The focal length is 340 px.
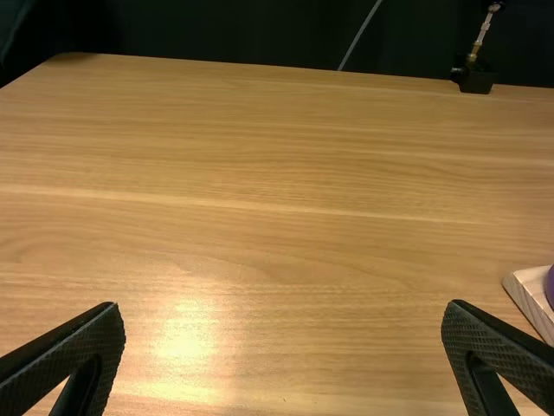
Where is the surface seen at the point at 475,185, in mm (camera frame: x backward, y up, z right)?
(-356, 22, 207)

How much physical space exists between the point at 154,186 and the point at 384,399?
0.26 meters

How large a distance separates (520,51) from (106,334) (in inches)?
28.51

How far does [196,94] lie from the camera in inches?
18.87

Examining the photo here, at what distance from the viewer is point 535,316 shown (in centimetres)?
23.6

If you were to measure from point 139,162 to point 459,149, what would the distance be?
0.37 m

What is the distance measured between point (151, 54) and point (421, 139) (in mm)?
470

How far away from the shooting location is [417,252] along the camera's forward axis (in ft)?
0.93

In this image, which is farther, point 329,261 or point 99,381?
point 329,261

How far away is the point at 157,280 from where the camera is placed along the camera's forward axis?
24.8 cm

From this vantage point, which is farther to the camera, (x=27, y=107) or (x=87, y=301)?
(x=27, y=107)

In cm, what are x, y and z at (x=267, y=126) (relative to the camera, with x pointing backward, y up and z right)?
(-42.2, 9.9, -1.5)

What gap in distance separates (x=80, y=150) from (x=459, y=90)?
1.802ft

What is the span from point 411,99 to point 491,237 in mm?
280

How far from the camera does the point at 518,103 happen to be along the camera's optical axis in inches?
20.43

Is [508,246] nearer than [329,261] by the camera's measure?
No

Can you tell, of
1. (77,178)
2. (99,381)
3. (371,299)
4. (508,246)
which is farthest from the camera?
(77,178)

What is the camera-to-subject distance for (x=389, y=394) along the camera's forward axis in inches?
7.80

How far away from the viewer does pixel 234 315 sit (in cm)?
23.1

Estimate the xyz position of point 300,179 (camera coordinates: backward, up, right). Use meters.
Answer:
(-0.347, 0.027, 0.021)

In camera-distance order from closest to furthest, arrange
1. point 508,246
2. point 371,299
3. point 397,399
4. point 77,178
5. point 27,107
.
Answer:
point 397,399 → point 371,299 → point 508,246 → point 77,178 → point 27,107

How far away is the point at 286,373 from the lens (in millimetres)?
204

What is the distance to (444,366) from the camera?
21.3 cm
